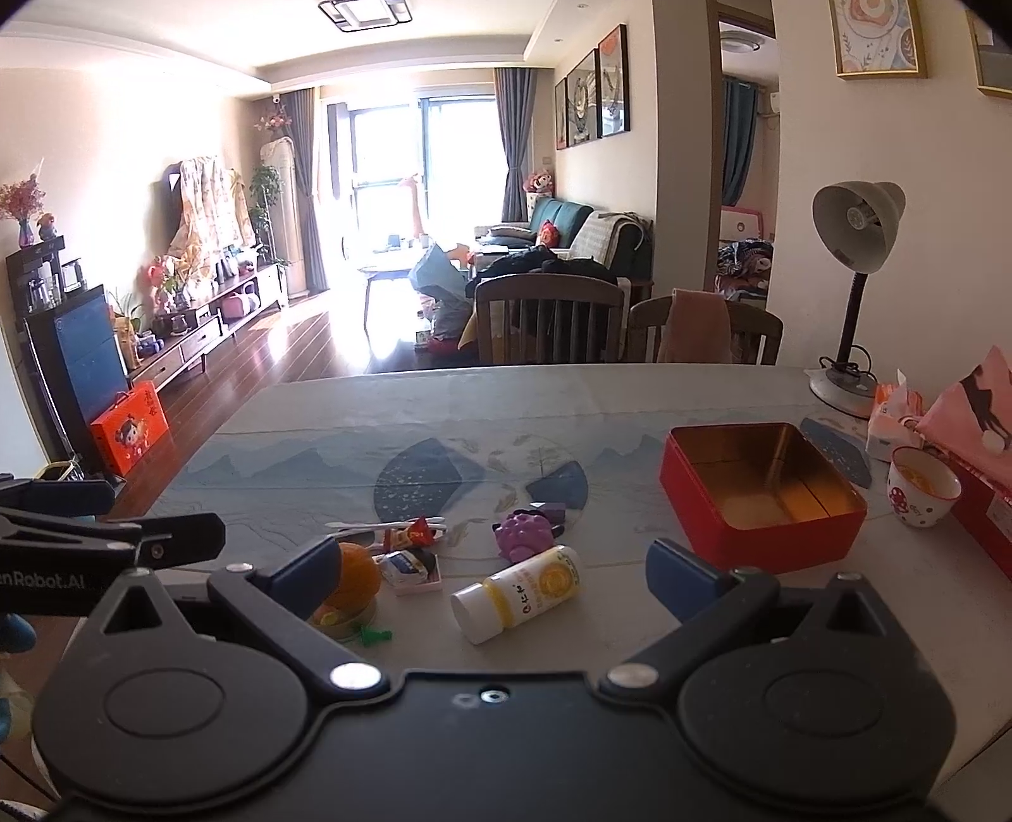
Q: Range to the open red tin? A rough figure will do.
A: Looks like 484 mm.
Q: With the gripper opened to 20 mm, will the white-and-yellow bottle fit between the fingers? Return a boolean.
A: false
Q: Can u tell how long the white-and-yellow bottle is
A rough figure will do.
A: Best guess, 104 mm.
Q: Which is further into the scene, the purple toy or the desk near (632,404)?
A: The desk is further.
